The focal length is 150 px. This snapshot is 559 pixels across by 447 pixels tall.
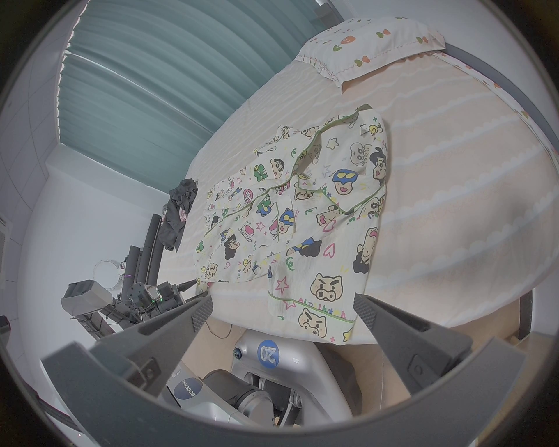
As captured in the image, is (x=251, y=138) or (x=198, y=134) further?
(x=198, y=134)

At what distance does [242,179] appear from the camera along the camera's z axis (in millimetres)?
458

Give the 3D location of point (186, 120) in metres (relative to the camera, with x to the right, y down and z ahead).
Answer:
(-1.038, -1.164, 1.321)

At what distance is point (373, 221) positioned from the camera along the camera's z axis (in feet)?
0.61

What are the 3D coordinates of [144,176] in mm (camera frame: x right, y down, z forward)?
(-2269, -788, 1947)

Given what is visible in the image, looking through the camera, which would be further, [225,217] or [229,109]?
[229,109]

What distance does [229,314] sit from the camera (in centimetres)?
32.6

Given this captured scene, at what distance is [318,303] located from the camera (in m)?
0.20

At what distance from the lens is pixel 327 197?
0.779ft

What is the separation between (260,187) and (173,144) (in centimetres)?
200.2

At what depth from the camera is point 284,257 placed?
238mm

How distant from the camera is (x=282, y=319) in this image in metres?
0.23

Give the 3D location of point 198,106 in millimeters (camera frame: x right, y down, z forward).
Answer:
(-842, -1224, 1214)

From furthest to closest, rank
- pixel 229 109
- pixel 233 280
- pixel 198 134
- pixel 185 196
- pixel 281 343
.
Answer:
pixel 198 134 → pixel 229 109 → pixel 185 196 → pixel 281 343 → pixel 233 280

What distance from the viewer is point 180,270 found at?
63.5 cm

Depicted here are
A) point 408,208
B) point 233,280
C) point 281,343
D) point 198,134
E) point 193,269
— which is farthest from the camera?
point 198,134

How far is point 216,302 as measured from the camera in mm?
367

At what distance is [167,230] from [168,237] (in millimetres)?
40

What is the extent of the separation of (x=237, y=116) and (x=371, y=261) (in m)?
1.22

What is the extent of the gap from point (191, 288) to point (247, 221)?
14.51 inches

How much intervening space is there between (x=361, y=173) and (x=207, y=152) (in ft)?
4.13

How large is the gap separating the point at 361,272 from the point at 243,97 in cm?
173.7

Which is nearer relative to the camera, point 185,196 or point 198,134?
point 185,196
